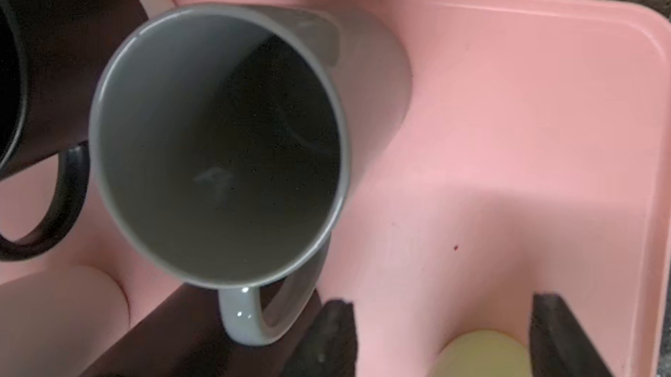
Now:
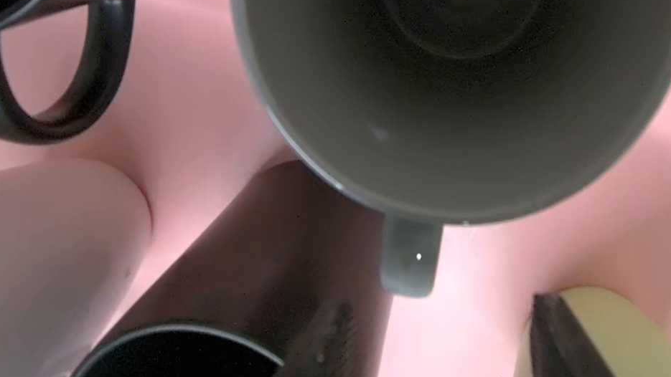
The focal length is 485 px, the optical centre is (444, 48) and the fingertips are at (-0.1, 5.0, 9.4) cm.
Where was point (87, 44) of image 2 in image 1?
[58, 180]
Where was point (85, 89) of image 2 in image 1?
[56, 214]
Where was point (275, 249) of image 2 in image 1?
[196, 320]
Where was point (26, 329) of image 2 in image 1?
out of view
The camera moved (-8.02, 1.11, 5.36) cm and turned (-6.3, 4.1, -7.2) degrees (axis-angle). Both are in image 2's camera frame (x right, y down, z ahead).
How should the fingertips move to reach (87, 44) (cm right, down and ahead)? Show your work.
In image 1: (58, 180)
Lens distortion: small
With the camera's turn undone = (58, 180) rotated by (6.3, -4.1, 7.2) degrees = (-5, 77)
Shift in x = -5 - 87 = -92 px
Pixels from centre = -5 - 444 = -449 px
Depth = (focal length * move right - pixels from centre * move ahead) / shift = (485 * (-8.02) - (-449) * 5.36) / (-92) = (-3889.7 - (-2406.64)) / (-92) = -1483.06 / (-92) = 16.1 cm
Right of the camera = (x - centre x) * depth / focal length = (87 - 444) * 16.1 / 485 = -11.9 cm
Down from the camera = (y - centre y) * depth / focal length = (44 - 48) * 16.1 / 485 = -0.1 cm
From the fingertips = (right, down, depth) - fingertips = (-11.9, -0.1, 16.1) - (-0.1, 5.0, 9.4) = (-11.8, -5.1, 6.7) cm
Between the fingers? no
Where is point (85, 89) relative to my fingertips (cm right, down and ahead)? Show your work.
In image 1: (56, 214)
Lens distortion: small
With the camera's turn undone = (56, 214) rotated by (6.3, -4.1, 7.2) degrees = (-8, 112)
Shift in x = -8 - 85 = -93 px
Pixels from centre = -8 - 444 = -452 px
Depth = (focal length * move right - pixels from centre * move ahead) / shift = (485 * (-8.02) - (-452) * 5.36) / (-93) = (-3889.7 - (-2422.72)) / (-93) = -1466.98 / (-93) = 15.8 cm
Right of the camera ≈ -11.8 cm
Down from the camera ≈ 1.2 cm
From the fingertips = (right, down, depth) - fingertips = (-11.8, 1.2, 15.8) - (-0.1, 5.0, 9.4) = (-11.7, -3.8, 6.4) cm
Between the fingers? no
